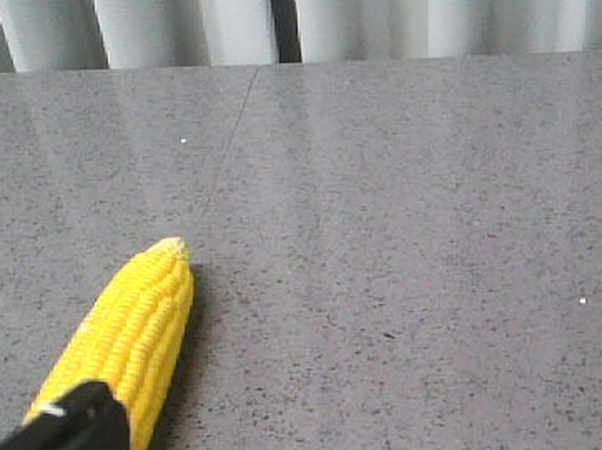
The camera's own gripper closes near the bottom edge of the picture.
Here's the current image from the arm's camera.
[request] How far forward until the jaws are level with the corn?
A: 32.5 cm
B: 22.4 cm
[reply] B
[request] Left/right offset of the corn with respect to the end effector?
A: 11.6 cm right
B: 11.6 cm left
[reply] B
